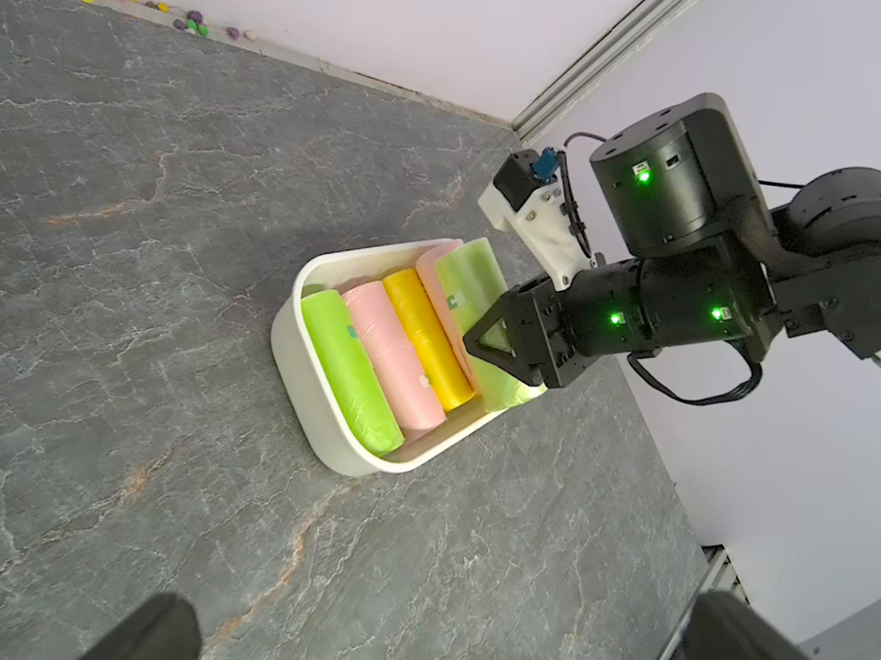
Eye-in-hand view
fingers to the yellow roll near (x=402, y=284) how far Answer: approx 36.3 cm
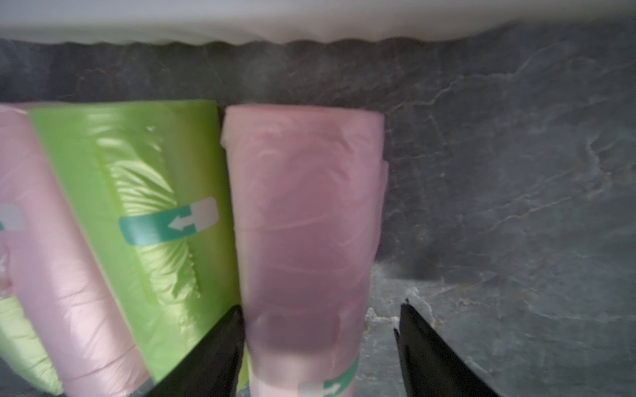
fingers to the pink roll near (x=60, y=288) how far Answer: approx 10.2 cm
